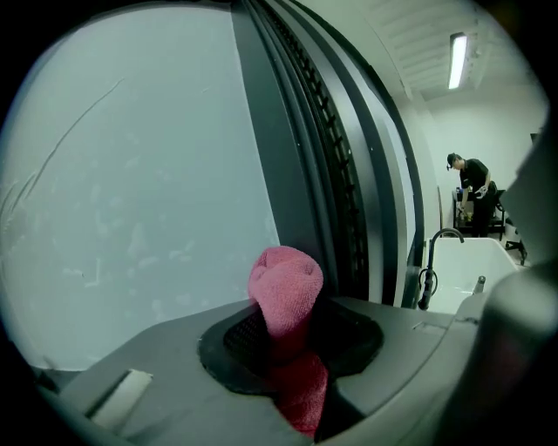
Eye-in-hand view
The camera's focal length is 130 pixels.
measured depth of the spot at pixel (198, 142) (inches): 3.7
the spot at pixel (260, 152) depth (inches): 4.8
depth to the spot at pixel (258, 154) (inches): 4.9
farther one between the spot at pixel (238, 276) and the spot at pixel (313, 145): spot at pixel (238, 276)
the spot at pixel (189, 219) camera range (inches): 3.6
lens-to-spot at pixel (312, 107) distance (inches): 2.7
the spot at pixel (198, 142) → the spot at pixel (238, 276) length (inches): 4.9
